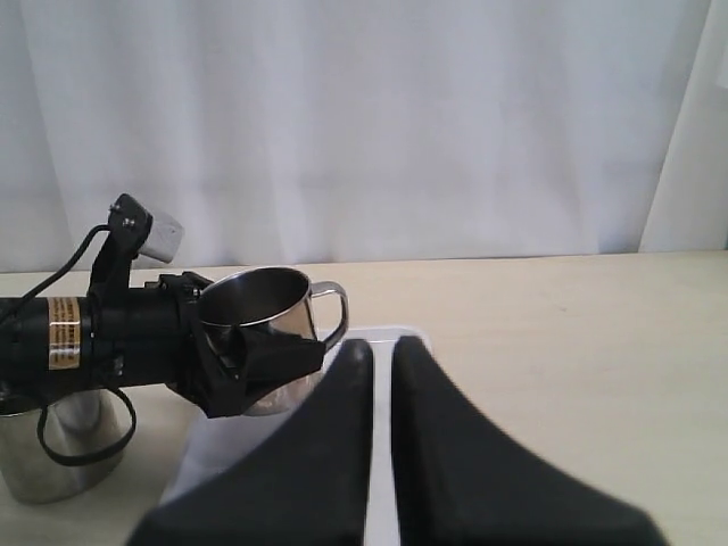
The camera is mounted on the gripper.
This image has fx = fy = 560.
Work out how far the spot at (172, 132) is from the camera's viewpoint.
(A) 26.2 inches (B) 56.6 inches (C) 264.8 inches (D) 122.5 inches
A
How far from the camera would you say the spot at (539, 116) is?
(A) 67.3 inches (B) 25.9 inches (C) 41.7 inches (D) 16.0 inches
B
Give me the direct distance from the spot at (689, 291) to the spot at (172, 132).
(A) 24.6 inches (B) 13.9 inches
A
Estimate depth: the spot at (621, 148).
(A) 12.5 inches (B) 57.2 inches (C) 26.7 inches
C
